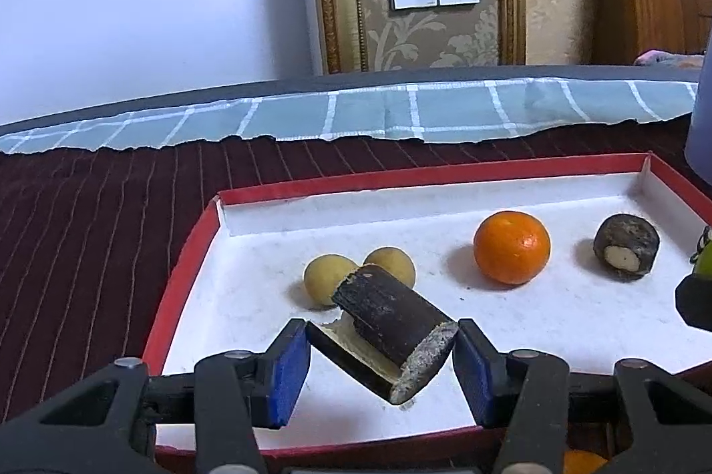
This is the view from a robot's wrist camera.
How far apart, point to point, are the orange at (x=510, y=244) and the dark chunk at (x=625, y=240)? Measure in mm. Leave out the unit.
70
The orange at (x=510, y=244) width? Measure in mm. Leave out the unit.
42
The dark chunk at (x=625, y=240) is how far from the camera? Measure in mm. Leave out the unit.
260
